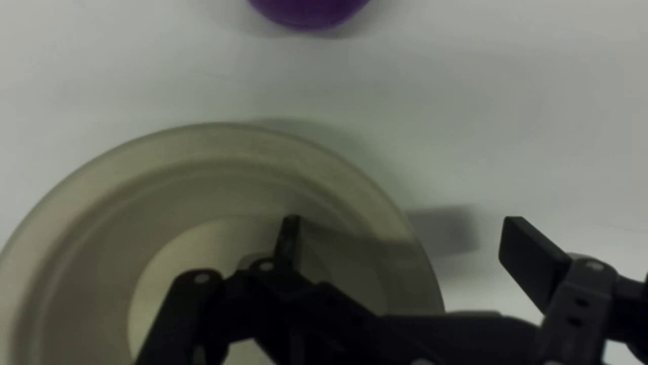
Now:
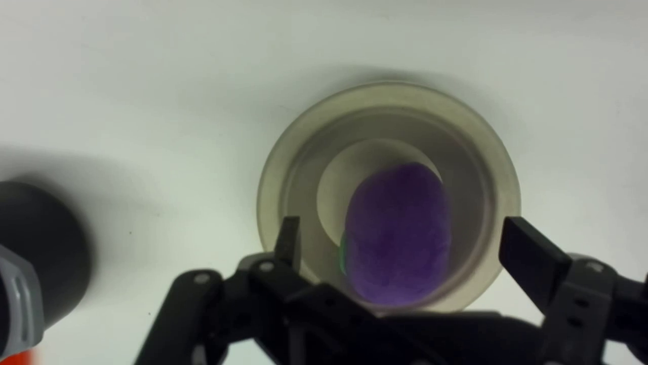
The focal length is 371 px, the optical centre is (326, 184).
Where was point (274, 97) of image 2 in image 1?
[185, 60]
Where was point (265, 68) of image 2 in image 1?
[166, 20]
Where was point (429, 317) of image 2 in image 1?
on the gripper
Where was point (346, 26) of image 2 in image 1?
out of view
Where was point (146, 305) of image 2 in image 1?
out of view
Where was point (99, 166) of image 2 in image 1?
out of view
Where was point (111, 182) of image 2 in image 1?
out of view
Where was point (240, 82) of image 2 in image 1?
[129, 44]
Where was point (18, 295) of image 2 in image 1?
out of view
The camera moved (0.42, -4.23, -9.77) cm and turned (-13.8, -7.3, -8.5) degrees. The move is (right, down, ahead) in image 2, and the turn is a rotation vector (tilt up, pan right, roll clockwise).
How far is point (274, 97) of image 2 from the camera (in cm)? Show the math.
Same point in image 1: (185, 60)
Lens distortion: small
With the camera's turn undone = (185, 60) rotated by (13.8, 7.3, 8.5) degrees = (251, -61)
Disparity in y = -61 − 97 = -158 px
Pixels from centre = -61 − 184 = -245 px
Depth = (focal length × move down − pixels from centre × move ahead) / disparity = (371 × (-4.23) − (-245) × (-9.77)) / (-158) = (-1569.33 − 2393.65) / (-158) = -3962.98 / (-158) = 25.1 cm
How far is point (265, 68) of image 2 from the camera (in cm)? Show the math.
Same point in image 1: (166, 20)
Lens distortion: small
With the camera's turn undone = (166, 20) rotated by (13.8, 7.3, 8.5) degrees = (234, -113)
Disparity in y = -113 − 68 = -181 px
Pixels from centre = -113 − 184 = -297 px
Depth = (focal length × move down − pixels from centre × move ahead) / disparity = (371 × (-4.23) − (-297) × (-9.77)) / (-181) = (-1569.33 − 2901.69) / (-181) = -4471.02 / (-181) = 24.7 cm
